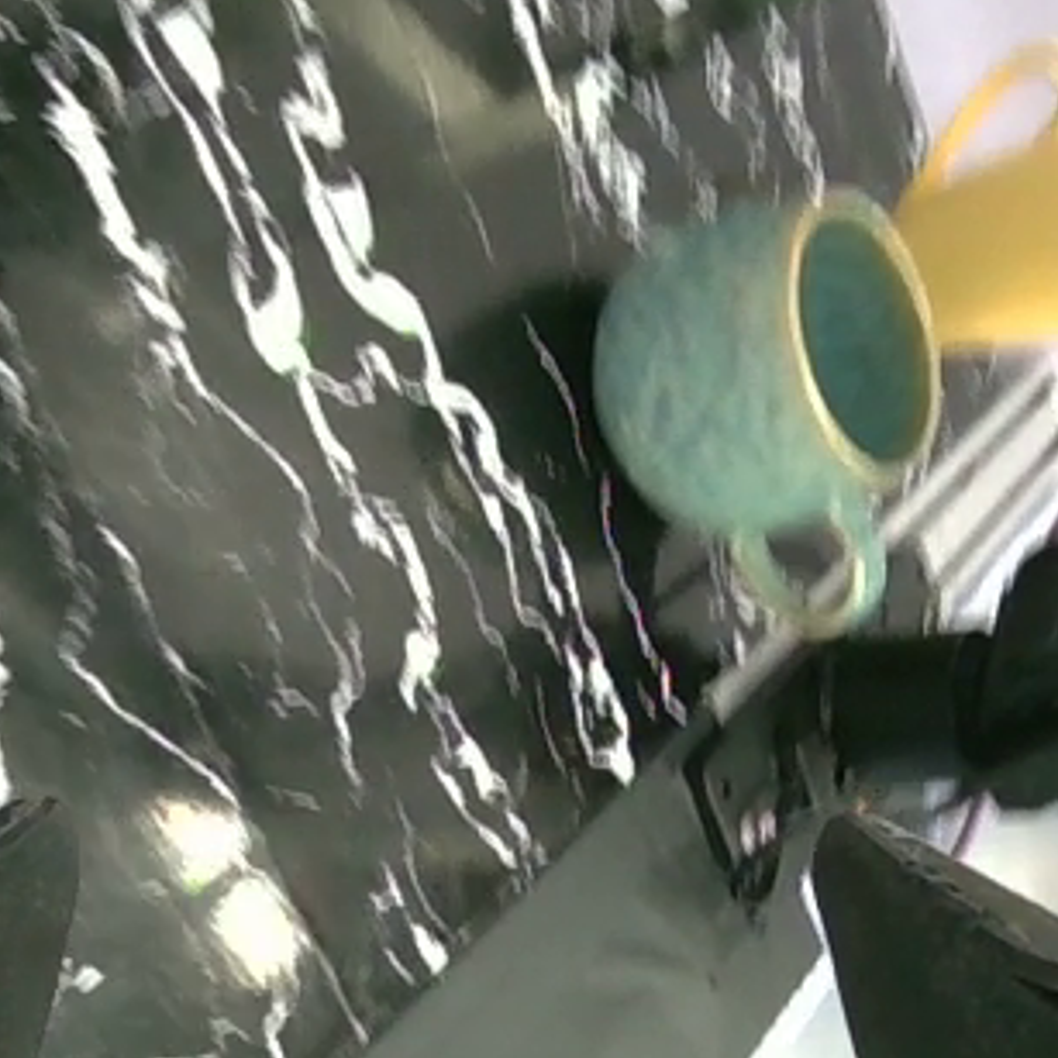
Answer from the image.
Suppose I rotate this shot 90° counterclockwise to make it portrait. Will the teal glazed mug at (770, 356) sit higher or lower in the frame than the yellow mug at (1035, 246)?
Answer: Lower
When passing the teal glazed mug at (770, 356) over to the yellow mug at (1035, 246), does the object travel rightward in the photo?
Answer: Yes
